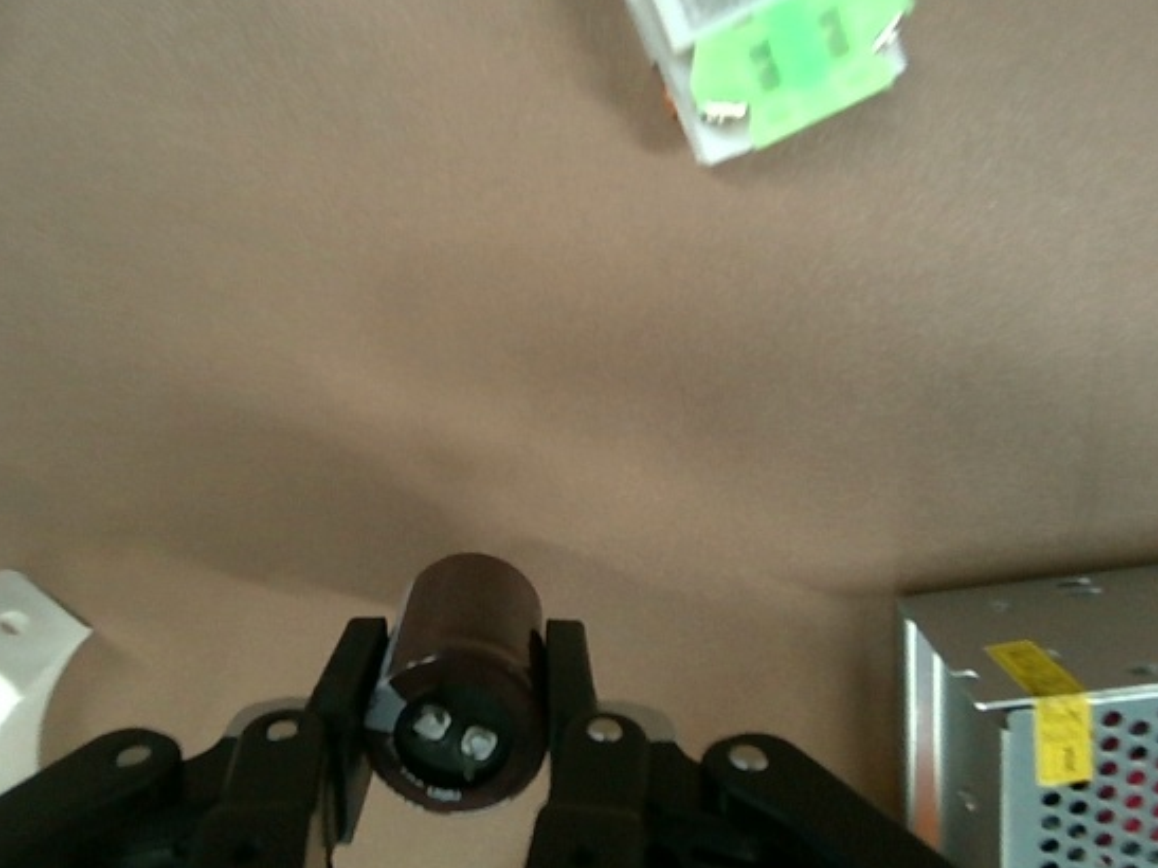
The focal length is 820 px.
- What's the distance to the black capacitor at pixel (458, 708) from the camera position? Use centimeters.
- ~13.2 centimetres
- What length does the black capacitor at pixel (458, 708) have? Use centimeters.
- ~4.7 centimetres
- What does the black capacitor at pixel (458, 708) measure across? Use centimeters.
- ~2.7 centimetres
